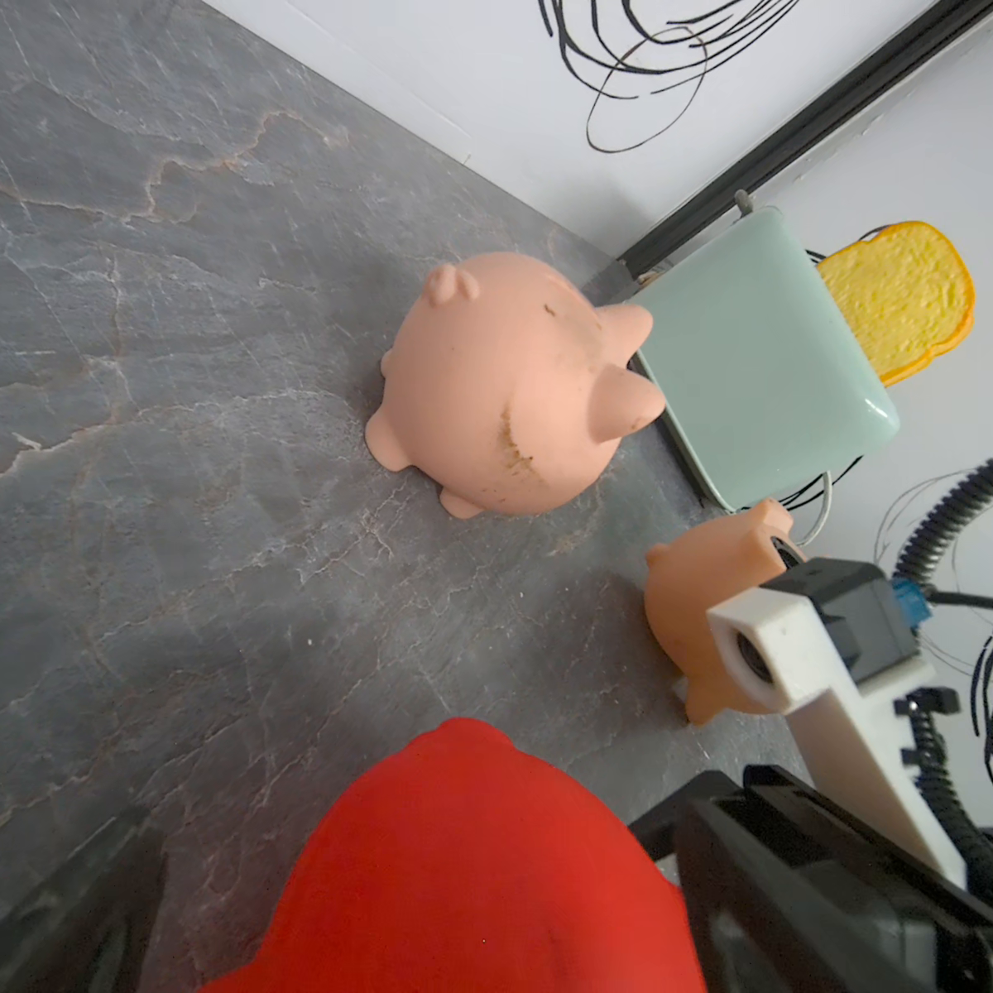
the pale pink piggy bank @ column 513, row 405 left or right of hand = Right
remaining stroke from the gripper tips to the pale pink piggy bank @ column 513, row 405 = 5.9 inches
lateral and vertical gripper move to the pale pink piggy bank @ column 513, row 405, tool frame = Right: 1.5 inches and up: 0.8 inches
